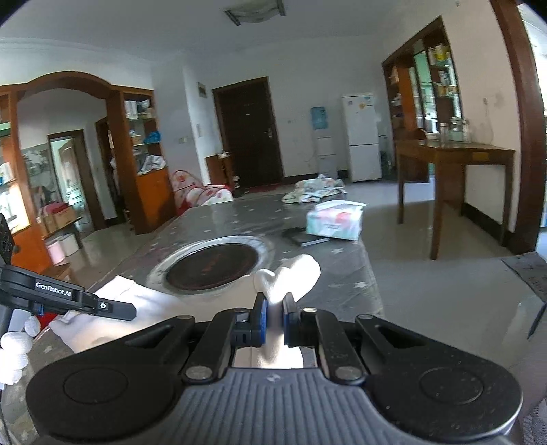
| front-most of point (466,138), point (256,38) | Point (466,138) |
| estimated depth of point (77,105) | 309 cm |
| point (322,236) range from camera | 61 cm |
| point (223,191) distance from viewpoint | 314 cm |
